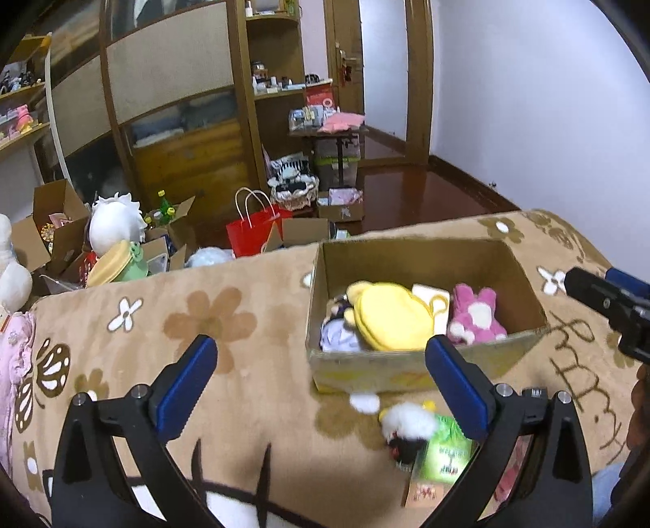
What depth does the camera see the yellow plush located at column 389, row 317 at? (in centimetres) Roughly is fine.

23cm

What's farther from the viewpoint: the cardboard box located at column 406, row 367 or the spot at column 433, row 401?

the spot at column 433, row 401

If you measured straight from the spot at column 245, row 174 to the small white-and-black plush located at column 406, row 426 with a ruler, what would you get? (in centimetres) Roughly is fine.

133cm

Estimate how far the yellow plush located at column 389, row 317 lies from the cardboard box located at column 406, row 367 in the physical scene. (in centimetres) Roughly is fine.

5cm

